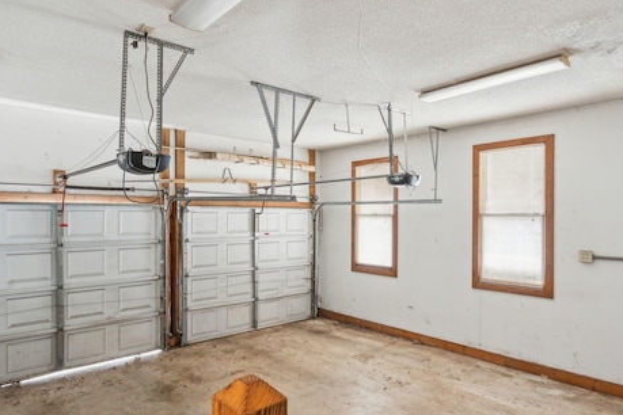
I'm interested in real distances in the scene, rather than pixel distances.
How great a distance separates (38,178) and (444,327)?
5045mm

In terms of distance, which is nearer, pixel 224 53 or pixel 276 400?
pixel 276 400

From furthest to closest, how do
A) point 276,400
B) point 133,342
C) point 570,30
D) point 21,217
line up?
point 133,342
point 21,217
point 570,30
point 276,400

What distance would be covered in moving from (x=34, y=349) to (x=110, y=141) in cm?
241

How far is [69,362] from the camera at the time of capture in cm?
411

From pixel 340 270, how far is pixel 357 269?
0.37 meters

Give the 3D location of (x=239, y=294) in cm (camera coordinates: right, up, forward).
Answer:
(-105, -126, 567)

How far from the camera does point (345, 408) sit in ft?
11.5

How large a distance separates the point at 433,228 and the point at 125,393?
4030mm

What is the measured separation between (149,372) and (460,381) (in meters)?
3.26

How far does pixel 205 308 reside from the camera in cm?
527

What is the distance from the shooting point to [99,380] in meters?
3.93

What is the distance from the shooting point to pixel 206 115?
4.48 m

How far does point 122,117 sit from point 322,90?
1.76m

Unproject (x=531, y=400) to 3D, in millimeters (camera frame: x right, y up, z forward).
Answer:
(1980, -1760, 3770)

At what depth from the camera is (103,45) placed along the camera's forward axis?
2597 millimetres

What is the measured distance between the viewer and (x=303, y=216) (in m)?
6.54

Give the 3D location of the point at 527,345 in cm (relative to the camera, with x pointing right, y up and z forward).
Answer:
(231, -149, 450)

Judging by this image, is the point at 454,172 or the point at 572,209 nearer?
the point at 572,209

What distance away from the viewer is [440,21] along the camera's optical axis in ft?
7.80

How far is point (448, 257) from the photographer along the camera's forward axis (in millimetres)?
5174

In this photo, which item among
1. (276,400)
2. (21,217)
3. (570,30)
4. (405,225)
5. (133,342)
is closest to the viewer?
(276,400)
